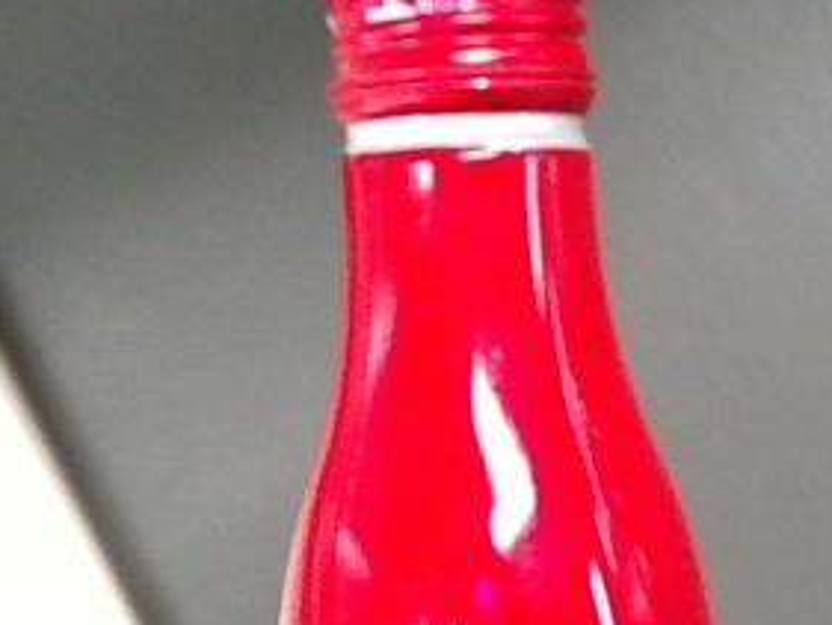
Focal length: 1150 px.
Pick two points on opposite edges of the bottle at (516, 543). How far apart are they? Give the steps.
Actual size ≈ 4.0 cm
Opposite edges: (294, 548), (691, 540)
Size in the image = √((691 − 294)² + (548 − 540)²) = 397 px
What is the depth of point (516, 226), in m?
0.106
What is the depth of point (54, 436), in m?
0.379
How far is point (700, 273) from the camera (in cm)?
37.4
